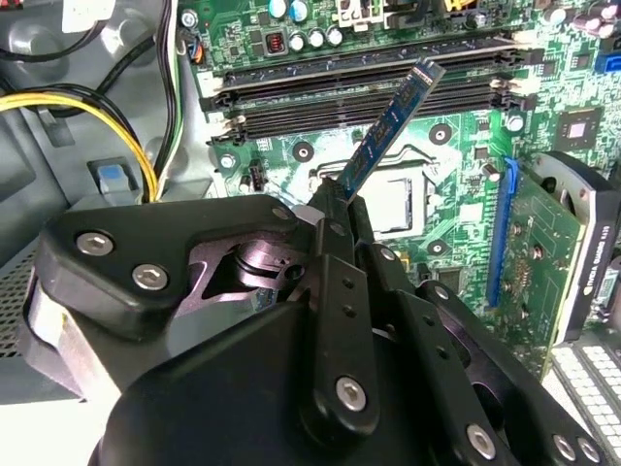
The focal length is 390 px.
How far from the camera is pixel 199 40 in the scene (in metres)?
0.179

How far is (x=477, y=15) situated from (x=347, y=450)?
0.182 meters

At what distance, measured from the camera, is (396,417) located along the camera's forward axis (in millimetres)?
73

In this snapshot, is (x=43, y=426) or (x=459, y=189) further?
(x=459, y=189)

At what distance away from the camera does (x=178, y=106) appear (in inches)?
7.85

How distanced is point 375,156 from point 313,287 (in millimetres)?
76

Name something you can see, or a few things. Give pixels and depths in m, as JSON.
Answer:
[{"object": "memory stick", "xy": [390, 118], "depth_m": 0.147}]

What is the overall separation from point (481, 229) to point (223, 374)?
21.5 cm

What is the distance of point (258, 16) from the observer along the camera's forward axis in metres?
0.181

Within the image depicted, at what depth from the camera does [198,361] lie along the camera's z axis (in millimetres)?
65

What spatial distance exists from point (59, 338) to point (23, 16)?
0.203 m

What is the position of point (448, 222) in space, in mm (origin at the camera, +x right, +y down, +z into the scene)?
(87, -4, 238)

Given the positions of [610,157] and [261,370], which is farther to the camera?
[610,157]

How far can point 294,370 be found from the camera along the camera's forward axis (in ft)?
0.240

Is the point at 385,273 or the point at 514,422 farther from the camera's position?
the point at 385,273

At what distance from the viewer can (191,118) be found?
218mm

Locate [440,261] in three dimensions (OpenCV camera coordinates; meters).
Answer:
(0.087, 0.021, 0.255)

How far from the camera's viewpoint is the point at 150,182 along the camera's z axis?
8.13 inches
